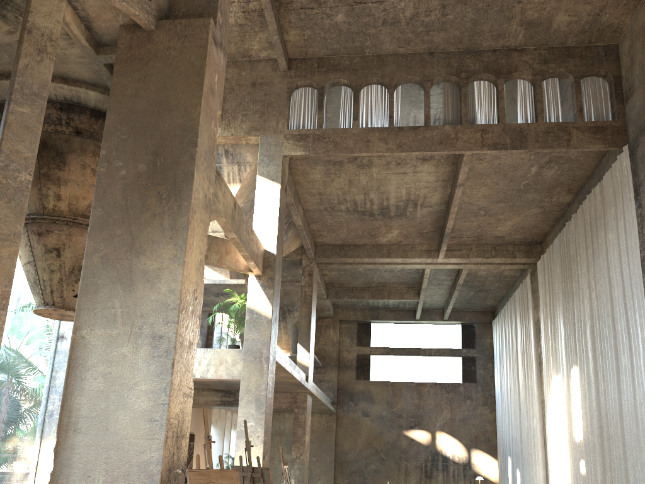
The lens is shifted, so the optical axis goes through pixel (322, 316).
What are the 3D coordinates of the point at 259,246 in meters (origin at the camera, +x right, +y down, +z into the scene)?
(-1.41, -1.58, 12.45)

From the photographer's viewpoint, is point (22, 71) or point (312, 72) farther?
point (312, 72)

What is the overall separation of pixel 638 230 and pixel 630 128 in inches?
95.1

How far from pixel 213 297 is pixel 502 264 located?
10701 mm

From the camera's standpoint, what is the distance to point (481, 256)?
19.9 m

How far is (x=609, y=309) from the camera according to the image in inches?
519

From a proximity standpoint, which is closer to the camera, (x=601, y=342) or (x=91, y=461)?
(x=91, y=461)

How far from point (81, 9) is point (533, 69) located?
10831 millimetres

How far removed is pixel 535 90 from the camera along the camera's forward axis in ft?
43.7

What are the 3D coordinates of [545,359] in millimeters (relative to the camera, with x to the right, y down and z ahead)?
(7416, 1415, 18385)

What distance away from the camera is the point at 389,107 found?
44.3ft

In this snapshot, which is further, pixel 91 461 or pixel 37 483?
pixel 37 483

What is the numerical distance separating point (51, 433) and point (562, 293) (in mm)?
14320

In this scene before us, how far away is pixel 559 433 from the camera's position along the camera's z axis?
16742 millimetres

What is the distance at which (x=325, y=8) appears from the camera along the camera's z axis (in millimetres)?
12579

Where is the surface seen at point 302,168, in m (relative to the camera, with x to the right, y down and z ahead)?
(-0.55, -4.08, 15.25)

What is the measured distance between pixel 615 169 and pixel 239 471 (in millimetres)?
11202

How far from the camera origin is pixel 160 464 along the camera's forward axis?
5.09 metres

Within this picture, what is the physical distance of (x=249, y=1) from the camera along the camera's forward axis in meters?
12.5

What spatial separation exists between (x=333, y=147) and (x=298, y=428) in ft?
32.3

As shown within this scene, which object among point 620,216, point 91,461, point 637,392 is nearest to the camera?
point 91,461

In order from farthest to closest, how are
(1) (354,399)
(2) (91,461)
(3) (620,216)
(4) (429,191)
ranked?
(1) (354,399) → (4) (429,191) → (3) (620,216) → (2) (91,461)

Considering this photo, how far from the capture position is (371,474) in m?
27.5
